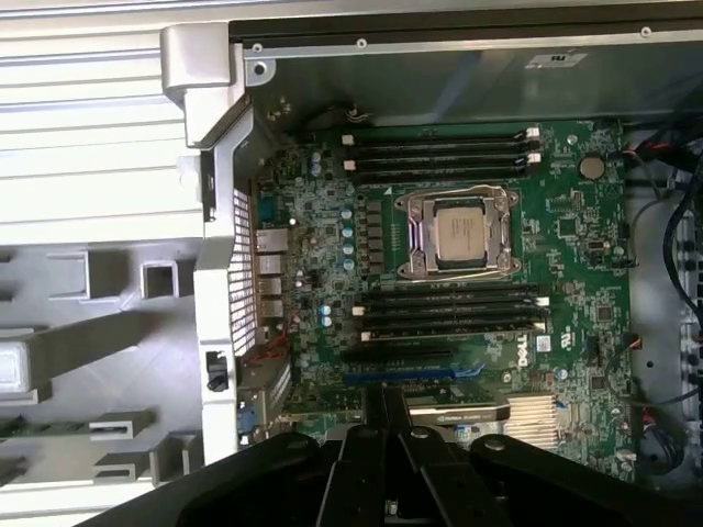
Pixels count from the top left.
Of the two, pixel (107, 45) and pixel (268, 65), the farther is pixel (107, 45).
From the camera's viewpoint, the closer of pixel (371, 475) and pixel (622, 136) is pixel (371, 475).
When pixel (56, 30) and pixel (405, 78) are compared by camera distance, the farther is pixel (56, 30).
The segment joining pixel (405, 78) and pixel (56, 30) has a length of 13.0in.
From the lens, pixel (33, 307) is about 14.6in away.
